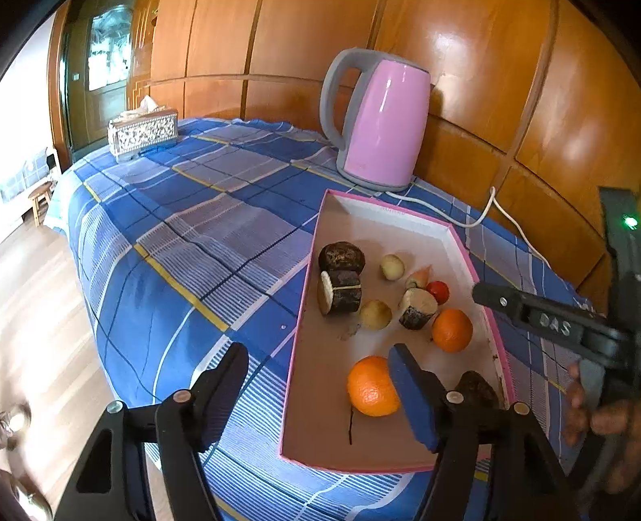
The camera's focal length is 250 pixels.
Operator: For this image, is point x=434, y=325 less than 8 centimeters away from the camera? True or false?
Robot: False.
Operator: Which is closer: point x=171, y=389, point x=366, y=141?
Robot: That's point x=171, y=389.
Operator: Depth-wise, which is further back, point x=468, y=407 or point x=184, y=213?
Robot: Point x=184, y=213, by depth.
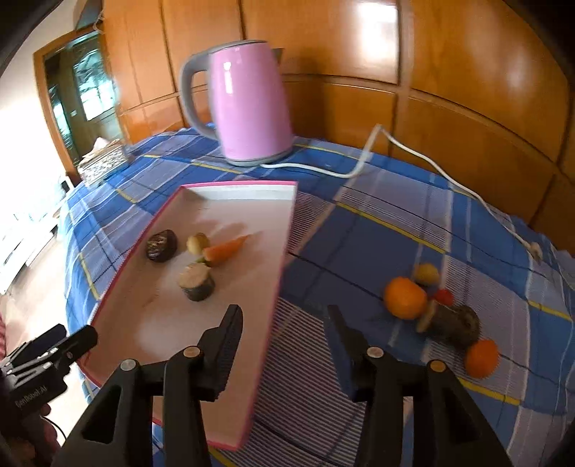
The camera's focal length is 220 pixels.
Operator: For this image, is point x=306, y=161 less than 80 centimeters away from the camera? True or false?
Robot: True.
Operator: Which is closer: point x=282, y=210, point x=128, y=318?
Robot: That's point x=128, y=318.
Operator: Depth-wise, which is further back, point x=117, y=267 or point x=406, y=183?
Robot: Point x=406, y=183, by depth.
